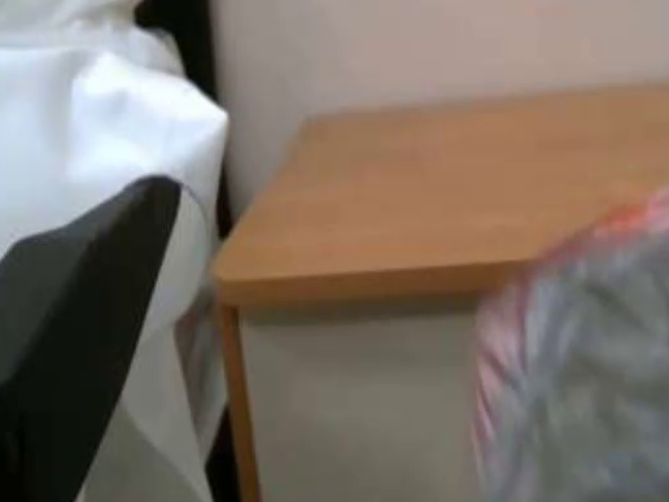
The camera is separated from the table at pixel column 484, row 186 by 423 mm.
Point column 610, row 169 has a depth from the camera of 417 mm.
Point column 628, row 148 appears at a camera distance of 447 mm.
Between the table at pixel column 484, row 186 and point column 610, row 169, the distance is 87 mm.
The distance from the camera to point column 467, row 493 is 388 mm.
From the viewpoint of this photo, point column 359, row 392 is 378 mm away.
